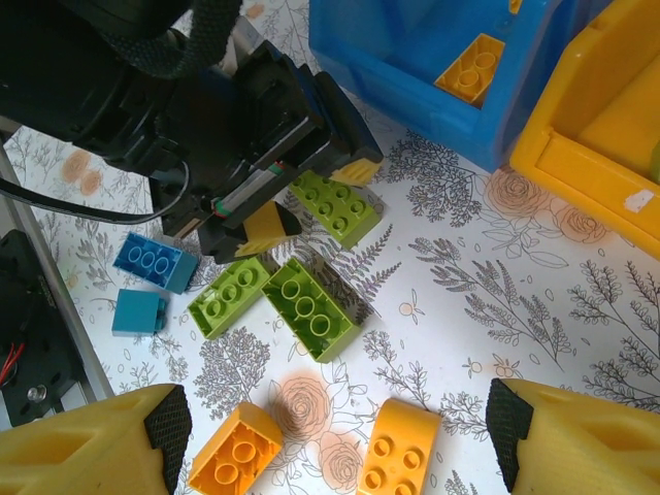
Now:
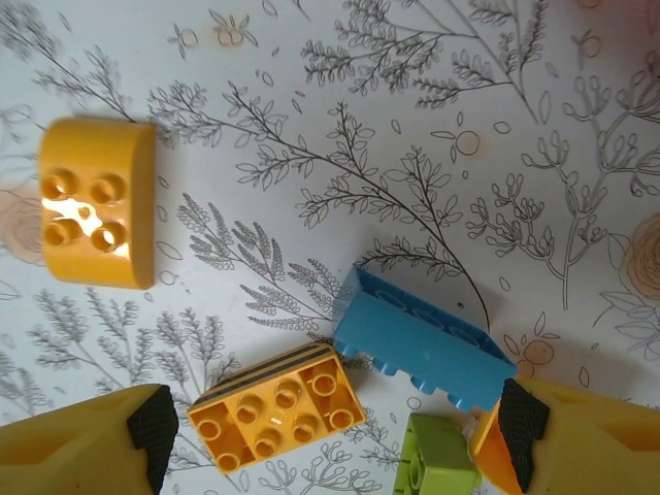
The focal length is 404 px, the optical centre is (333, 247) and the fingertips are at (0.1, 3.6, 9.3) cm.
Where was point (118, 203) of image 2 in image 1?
[415, 469]
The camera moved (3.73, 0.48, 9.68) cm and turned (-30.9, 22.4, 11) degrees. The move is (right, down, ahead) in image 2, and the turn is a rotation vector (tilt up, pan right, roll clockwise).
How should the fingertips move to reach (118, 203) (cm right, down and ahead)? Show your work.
In image 1: (415, 469)
Lens distortion: small
Without the rotation = (415, 469) rotated by (30.9, -22.4, -11) degrees = (268, 228)
Shift in x = 268 − 118 = 150 px
Pixels from centre = 268 − 333 = -65 px
Depth = (focal length × move right − pixels from centre × move ahead) / shift = (404 × 3.73 − (-65) × 9.68) / 150 = (1506.92 − (-629.2)) / 150 = 2136.12 / 150 = 14.2 cm
Right of the camera = (x − centre x) × depth / focal length = (118 − 333) × 14.2 / 404 = -7.6 cm
Down from the camera = (y − centre y) × depth / focal length = (203 − 247) × 14.2 / 404 = -1.5 cm
From the fingertips = (right, down, depth) − fingertips = (-7.6, -1.5, 14.2) − (0.1, 3.6, 9.3) = (-7.7, -5.1, 4.9) cm
Is that point where the fingertips would close? no
